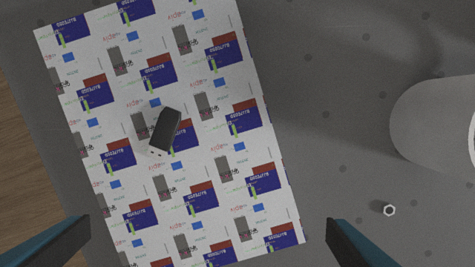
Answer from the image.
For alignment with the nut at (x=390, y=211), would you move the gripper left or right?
Right.

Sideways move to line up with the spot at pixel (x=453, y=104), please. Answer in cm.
Right: 14.1 cm.

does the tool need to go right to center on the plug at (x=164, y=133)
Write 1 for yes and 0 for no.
0

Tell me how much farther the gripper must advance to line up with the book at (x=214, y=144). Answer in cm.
About 11.6 cm.

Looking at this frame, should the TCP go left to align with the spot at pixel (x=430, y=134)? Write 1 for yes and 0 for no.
0

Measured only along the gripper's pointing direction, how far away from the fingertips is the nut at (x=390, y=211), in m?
About 0.127 m.

